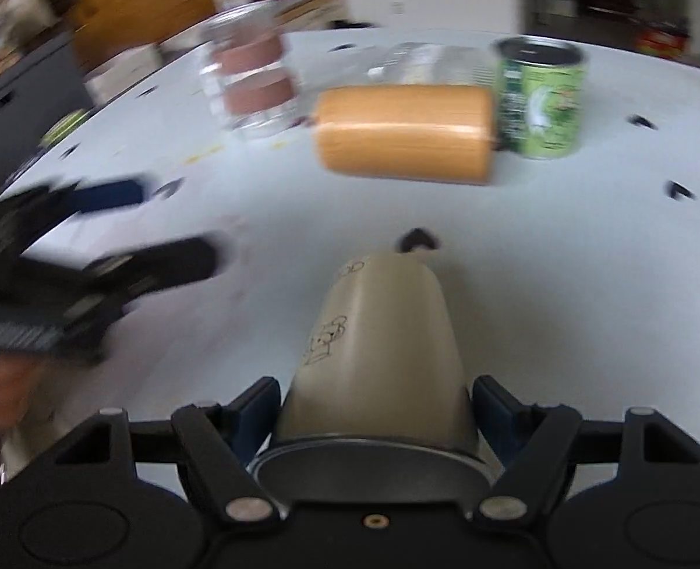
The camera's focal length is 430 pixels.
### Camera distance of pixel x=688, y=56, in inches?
62.1 in

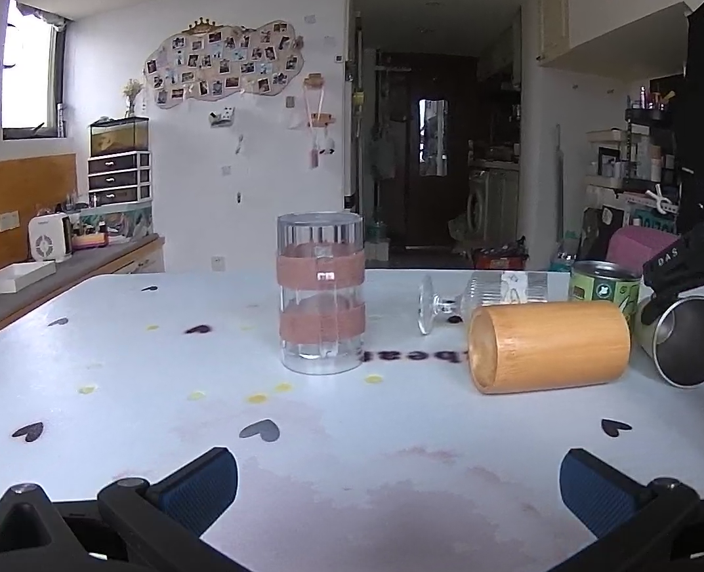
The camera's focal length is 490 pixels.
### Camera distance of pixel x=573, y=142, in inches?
93.6 in

